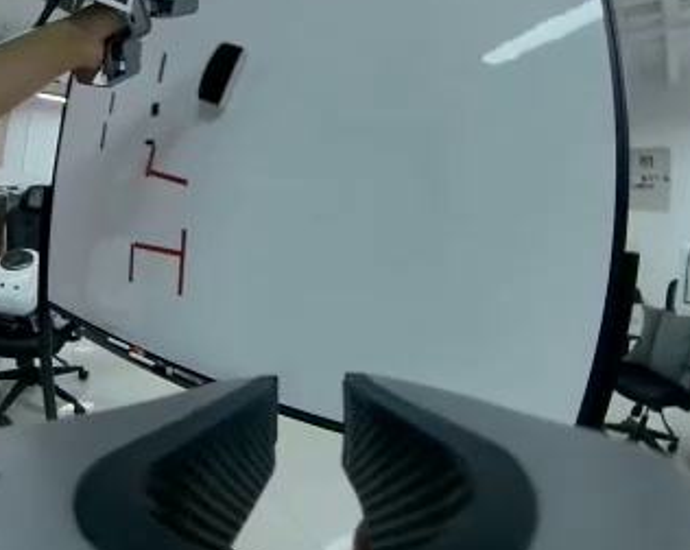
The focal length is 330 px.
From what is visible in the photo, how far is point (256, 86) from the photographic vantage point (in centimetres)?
48.0

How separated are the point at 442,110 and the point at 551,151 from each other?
0.16 meters

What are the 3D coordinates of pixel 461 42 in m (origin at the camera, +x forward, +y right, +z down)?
(0.393, 0.178, -0.325)

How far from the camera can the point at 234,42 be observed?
0.48 metres

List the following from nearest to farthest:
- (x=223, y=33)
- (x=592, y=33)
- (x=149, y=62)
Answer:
(x=592, y=33)
(x=223, y=33)
(x=149, y=62)

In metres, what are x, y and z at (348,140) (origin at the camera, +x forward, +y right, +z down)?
(0.456, 0.008, -0.195)

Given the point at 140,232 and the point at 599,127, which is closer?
the point at 599,127

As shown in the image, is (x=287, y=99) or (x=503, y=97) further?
(x=287, y=99)

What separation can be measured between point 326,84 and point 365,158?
0.450 ft

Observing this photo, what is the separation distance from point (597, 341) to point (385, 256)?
0.32 m

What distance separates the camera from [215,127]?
50.9 centimetres

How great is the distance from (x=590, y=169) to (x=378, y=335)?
1.212 feet

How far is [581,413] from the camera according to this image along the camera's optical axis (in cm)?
41.9

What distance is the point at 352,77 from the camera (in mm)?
440

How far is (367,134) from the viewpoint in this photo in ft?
1.47

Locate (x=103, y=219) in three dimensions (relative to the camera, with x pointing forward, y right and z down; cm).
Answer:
(61.0, -53.3, -10.7)

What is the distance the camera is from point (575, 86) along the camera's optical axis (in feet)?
1.20

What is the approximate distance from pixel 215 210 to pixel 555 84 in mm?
563

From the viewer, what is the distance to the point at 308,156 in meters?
0.47

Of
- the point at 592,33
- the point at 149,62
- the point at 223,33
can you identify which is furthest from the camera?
the point at 149,62

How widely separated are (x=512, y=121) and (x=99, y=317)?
886mm

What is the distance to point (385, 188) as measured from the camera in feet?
1.49

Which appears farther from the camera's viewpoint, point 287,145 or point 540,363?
point 287,145
